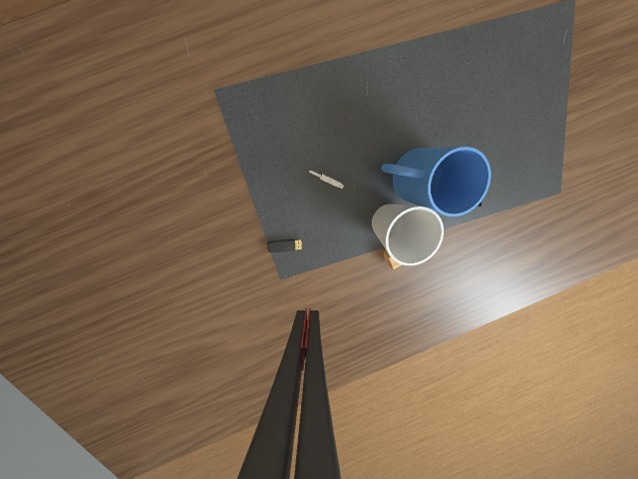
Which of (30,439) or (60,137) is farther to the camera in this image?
(30,439)

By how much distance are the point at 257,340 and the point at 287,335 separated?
0.048m

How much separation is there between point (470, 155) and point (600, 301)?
200.0 cm

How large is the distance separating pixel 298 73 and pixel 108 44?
202 millimetres

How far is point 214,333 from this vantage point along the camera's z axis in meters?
0.405

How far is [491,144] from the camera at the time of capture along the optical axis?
14.97 inches

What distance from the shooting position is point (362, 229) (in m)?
0.389

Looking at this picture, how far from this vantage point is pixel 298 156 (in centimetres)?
34.2

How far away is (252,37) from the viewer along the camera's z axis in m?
0.295

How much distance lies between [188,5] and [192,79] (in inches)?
2.72

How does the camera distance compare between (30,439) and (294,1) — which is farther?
(30,439)

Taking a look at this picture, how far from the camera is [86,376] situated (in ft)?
1.287

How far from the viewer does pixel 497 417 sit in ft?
5.683

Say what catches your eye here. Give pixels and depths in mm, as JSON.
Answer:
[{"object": "plug", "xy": [284, 245], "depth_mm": 369}, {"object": "cup", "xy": [408, 233], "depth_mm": 380}, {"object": "mug", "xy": [449, 180], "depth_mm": 362}]

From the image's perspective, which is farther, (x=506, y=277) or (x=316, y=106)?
(x=506, y=277)

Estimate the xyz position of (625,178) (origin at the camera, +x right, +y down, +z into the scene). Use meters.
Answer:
(0.517, -0.103, 0.439)

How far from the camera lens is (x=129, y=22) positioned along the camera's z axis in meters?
0.273

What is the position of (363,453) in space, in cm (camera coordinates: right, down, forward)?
(27.7, 133.3, 162.4)
